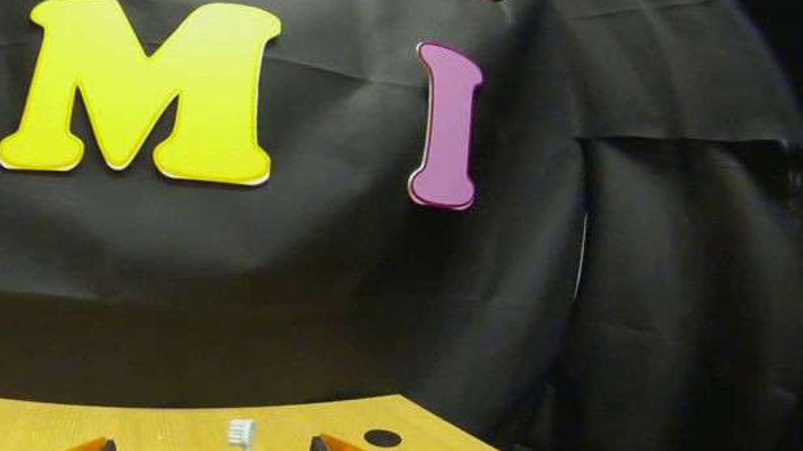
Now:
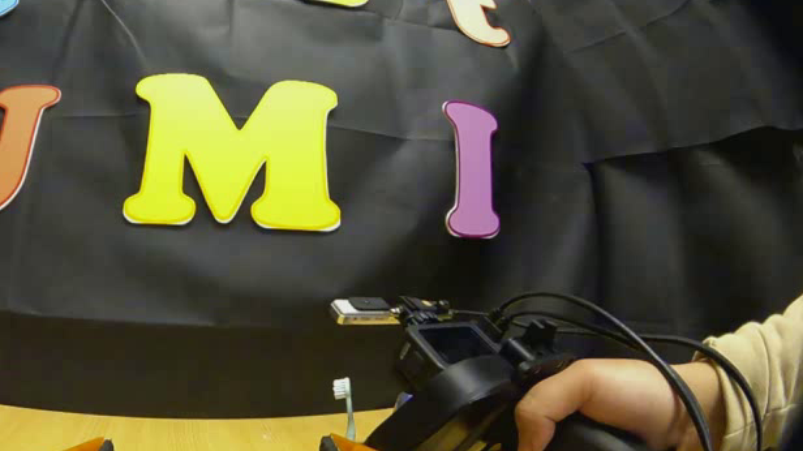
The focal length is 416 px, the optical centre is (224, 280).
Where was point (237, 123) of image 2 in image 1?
[148, 48]
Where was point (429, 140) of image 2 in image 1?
[395, 84]
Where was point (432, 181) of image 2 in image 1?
[394, 134]
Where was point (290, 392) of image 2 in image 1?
[193, 381]
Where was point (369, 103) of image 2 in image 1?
[324, 37]
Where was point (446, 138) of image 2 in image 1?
[417, 84]
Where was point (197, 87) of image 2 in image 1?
[104, 9]
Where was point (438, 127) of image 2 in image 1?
[409, 70]
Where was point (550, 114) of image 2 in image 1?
[544, 76]
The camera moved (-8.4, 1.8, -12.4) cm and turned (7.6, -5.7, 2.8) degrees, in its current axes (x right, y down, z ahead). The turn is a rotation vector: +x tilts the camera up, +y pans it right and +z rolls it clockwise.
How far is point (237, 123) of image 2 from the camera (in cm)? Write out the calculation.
Same point in image 1: (148, 48)
Lens distortion: too large to triangulate
Depth by eye ≈ 62.7 cm
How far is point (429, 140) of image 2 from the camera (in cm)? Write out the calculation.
Same point in image 1: (395, 84)
Lens distortion: too large to triangulate
Depth by eye ≈ 64.8 cm
